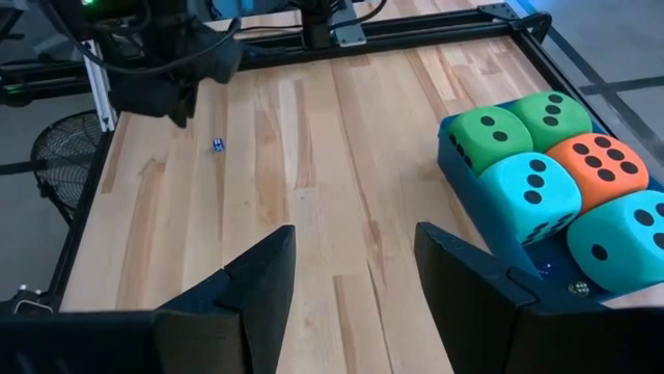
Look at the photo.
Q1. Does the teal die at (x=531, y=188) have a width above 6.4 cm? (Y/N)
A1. Y

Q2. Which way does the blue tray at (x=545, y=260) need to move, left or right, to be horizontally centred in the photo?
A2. left

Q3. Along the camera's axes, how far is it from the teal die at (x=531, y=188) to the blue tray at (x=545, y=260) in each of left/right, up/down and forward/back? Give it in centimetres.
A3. right 3.5; down 8.2; forward 3.2

